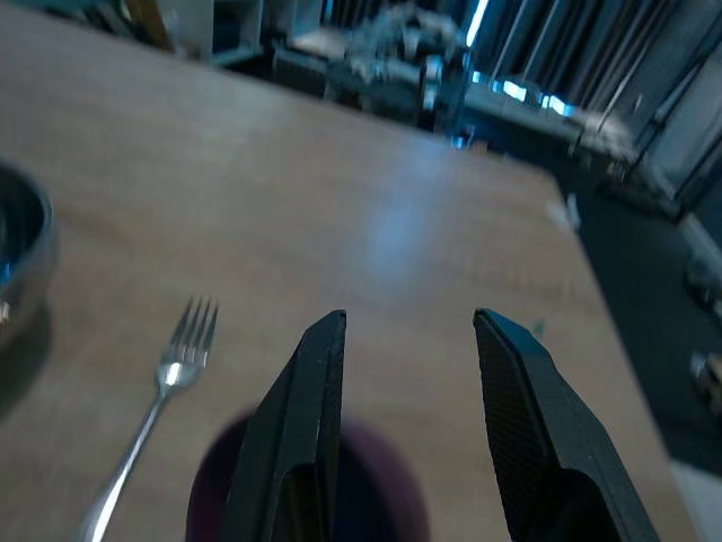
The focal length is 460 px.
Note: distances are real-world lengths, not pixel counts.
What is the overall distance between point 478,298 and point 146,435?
0.269m

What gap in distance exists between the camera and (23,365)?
235 millimetres

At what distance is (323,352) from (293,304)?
9.36 inches

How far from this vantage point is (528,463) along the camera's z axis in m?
0.073

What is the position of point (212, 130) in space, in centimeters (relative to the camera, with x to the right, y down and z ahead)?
(-16.1, -14.6, 49.9)

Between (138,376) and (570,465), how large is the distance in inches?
9.29

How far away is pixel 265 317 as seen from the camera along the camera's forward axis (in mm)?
304

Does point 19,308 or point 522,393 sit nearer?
point 522,393

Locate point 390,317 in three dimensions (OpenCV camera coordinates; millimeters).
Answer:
(22, 39, 340)

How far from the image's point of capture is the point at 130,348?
0.846ft

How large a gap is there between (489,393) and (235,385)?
0.623ft

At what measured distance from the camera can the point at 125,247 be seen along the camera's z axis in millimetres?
324

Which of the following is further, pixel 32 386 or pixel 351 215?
pixel 351 215

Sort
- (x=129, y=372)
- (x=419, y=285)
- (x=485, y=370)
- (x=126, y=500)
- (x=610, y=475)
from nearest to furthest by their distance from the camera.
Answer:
(x=610, y=475)
(x=485, y=370)
(x=126, y=500)
(x=129, y=372)
(x=419, y=285)

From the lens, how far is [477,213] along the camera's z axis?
20.05 inches

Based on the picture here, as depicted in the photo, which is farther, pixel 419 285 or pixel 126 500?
pixel 419 285

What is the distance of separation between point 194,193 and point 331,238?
0.124 meters

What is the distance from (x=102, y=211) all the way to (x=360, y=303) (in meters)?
0.208

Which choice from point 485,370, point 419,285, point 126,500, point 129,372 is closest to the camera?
point 485,370

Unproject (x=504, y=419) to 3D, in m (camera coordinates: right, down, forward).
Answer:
(0.027, 0.029, 0.086)

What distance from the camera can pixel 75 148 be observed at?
402mm

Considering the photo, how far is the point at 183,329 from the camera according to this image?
0.278 meters

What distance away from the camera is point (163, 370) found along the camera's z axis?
0.823 ft
